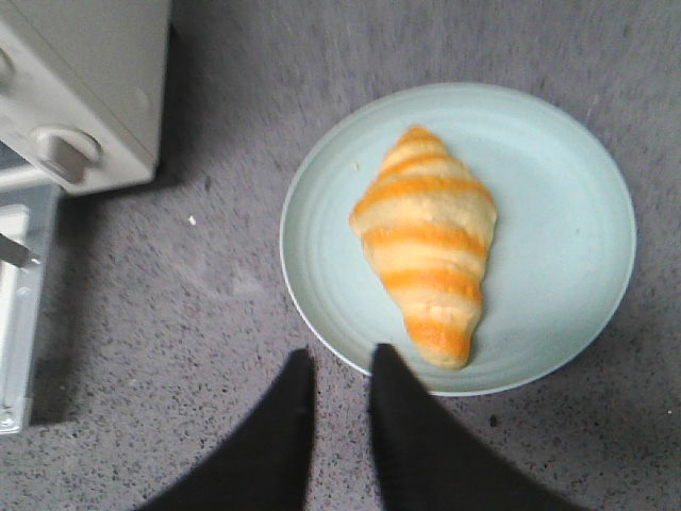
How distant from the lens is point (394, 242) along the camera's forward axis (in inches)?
11.25

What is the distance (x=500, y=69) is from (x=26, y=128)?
1.008 feet

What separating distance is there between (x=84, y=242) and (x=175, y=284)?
8.5 centimetres

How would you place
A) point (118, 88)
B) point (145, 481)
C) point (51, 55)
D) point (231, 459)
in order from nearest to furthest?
1. point (231, 459)
2. point (51, 55)
3. point (145, 481)
4. point (118, 88)

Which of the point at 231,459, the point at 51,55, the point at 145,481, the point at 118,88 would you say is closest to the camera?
the point at 231,459

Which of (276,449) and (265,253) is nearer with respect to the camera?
(276,449)

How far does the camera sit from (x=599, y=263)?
0.294m

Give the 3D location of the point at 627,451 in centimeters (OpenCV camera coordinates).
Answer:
(14.1, 10.3, 26.2)

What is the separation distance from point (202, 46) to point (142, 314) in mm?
238

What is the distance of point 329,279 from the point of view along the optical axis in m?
0.326

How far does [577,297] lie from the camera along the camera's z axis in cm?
28.9

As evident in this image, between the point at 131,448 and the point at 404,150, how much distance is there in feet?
0.788

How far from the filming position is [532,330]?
0.288 metres

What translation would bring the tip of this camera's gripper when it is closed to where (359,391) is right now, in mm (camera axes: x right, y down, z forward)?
(8, 52, 182)

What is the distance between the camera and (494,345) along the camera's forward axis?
289mm

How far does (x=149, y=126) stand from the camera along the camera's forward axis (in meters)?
0.356

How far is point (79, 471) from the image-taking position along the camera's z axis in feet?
1.018

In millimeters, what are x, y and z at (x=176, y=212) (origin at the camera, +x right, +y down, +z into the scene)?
(-122, -23, 377)

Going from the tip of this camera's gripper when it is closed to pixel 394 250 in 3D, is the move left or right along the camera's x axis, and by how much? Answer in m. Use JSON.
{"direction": "right", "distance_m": 0.027}

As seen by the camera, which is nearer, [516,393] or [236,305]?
[516,393]

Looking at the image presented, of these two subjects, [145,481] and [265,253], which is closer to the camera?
[145,481]

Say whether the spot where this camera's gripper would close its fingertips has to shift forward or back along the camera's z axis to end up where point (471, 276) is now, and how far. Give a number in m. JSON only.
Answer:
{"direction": "forward", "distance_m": 0.163}

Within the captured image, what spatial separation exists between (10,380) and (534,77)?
0.385 meters

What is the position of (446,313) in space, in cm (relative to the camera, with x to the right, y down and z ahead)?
(5.4, 3.7, 27.5)

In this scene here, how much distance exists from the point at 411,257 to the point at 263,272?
0.110 metres

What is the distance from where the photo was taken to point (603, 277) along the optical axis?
0.935 ft

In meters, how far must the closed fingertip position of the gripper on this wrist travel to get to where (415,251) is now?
0.169
